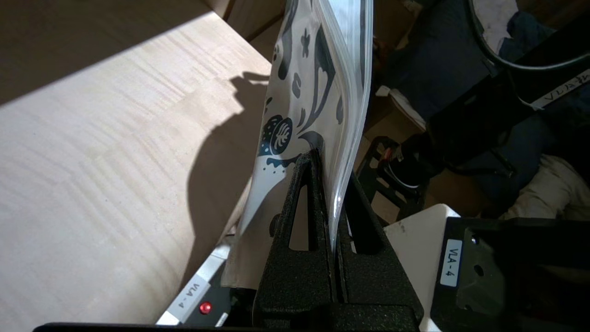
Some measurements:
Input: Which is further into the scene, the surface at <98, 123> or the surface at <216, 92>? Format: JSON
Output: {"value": "surface at <216, 92>"}
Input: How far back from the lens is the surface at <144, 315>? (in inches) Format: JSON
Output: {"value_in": 9.1}
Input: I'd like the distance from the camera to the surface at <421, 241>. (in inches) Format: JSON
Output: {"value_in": 10.0}
